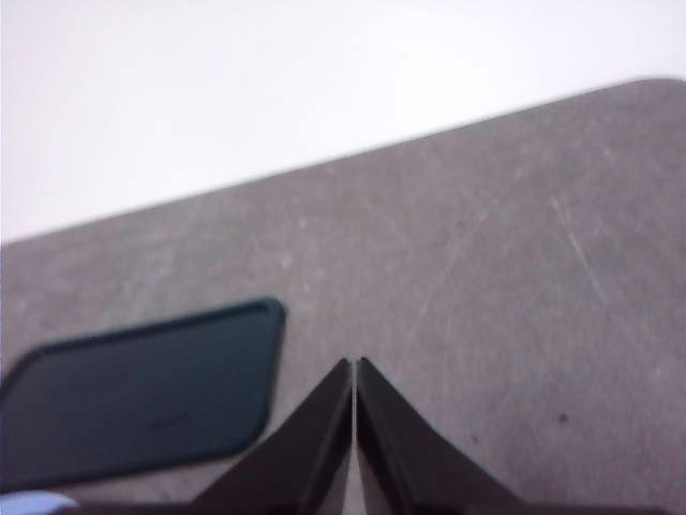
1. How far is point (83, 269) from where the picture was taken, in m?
roughly 0.633 metres
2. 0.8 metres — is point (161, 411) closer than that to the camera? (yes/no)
yes
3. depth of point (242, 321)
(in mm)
roughly 442 millimetres
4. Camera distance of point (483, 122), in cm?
roughly 74.7 centimetres
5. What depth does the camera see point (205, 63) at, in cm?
roughly 68.2 centimetres
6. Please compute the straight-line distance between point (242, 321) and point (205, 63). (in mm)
roughly 421 millimetres
